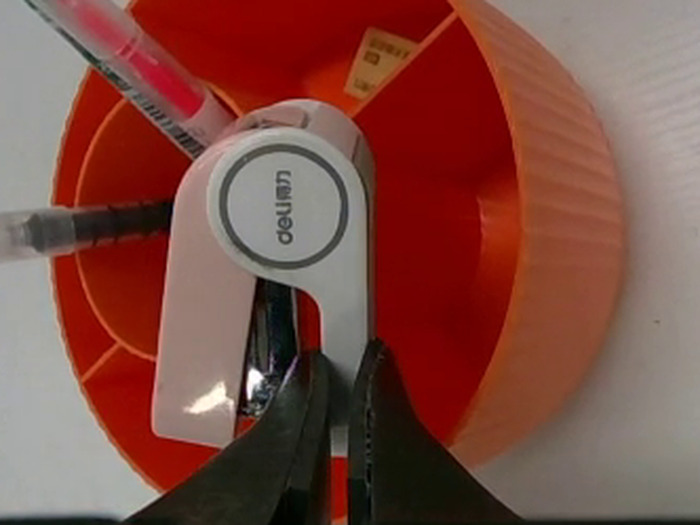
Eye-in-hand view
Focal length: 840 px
the point at 566,346 range from camera	19.3 cm
the point at 148,7 range from camera	22.5 cm
the point at 498,437 range from camera	19.0 cm
the point at 28,507 range from camera	40.8 cm
